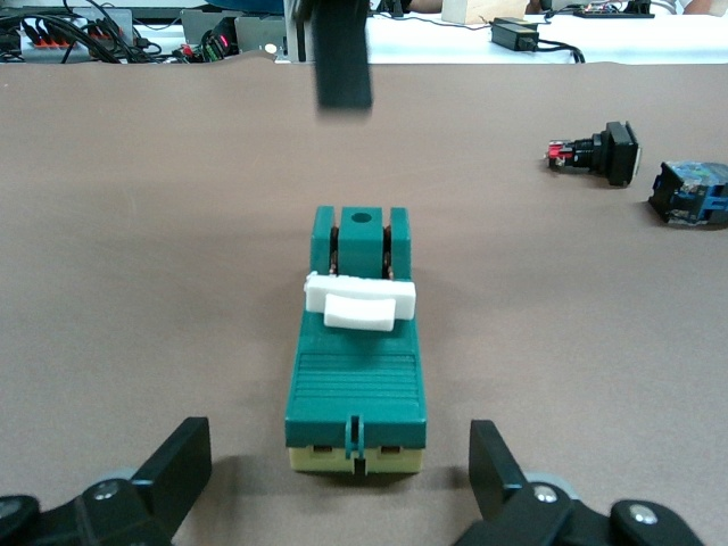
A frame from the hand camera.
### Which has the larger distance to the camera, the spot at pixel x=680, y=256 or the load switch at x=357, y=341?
I think the spot at pixel x=680, y=256.

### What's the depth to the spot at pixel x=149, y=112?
About 17.9 inches.

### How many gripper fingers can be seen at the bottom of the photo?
Two

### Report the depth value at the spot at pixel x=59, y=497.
Looks like 5.5 inches.

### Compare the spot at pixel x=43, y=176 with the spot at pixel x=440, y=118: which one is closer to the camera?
The spot at pixel x=43, y=176, it seems.

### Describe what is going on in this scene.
A teal and cream electrical device with a white piece across it sits on a plain brown surface, in front of a black gripper. A black part with a bit of red and a small blue part lie off to the right. Cables and other electronics are visible in the background.

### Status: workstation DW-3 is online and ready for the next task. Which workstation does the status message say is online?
DW-3

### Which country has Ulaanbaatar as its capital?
Mongolia

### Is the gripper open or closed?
The gripper is open, with nothing held between its fingers.

